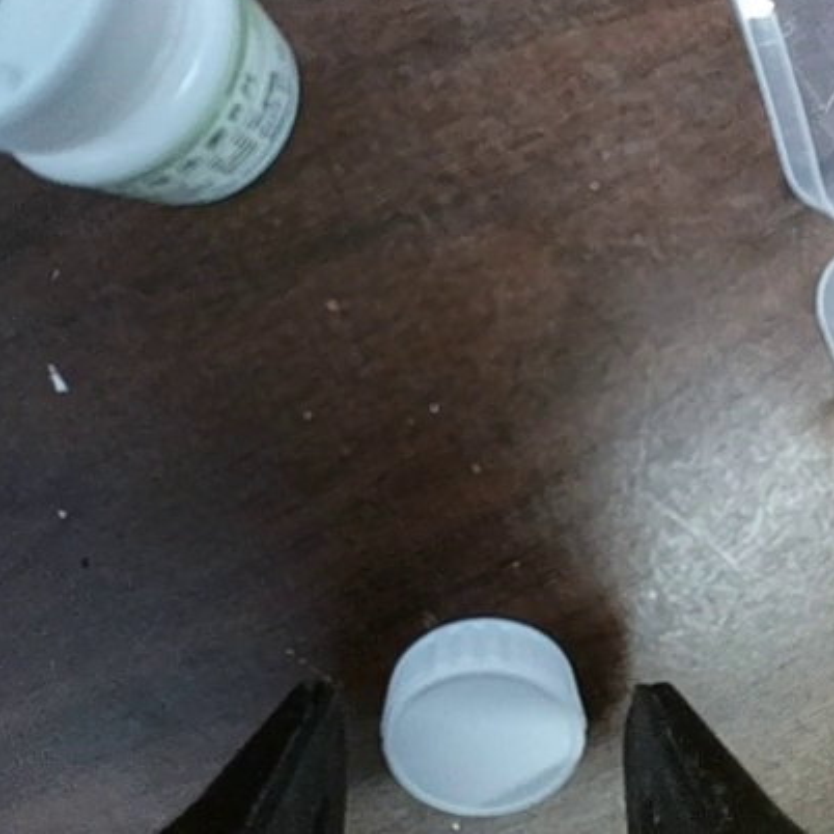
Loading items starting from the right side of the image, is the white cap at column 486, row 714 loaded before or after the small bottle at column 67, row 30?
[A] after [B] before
[B]
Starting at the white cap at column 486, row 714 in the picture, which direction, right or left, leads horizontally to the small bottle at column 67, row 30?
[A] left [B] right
[A]
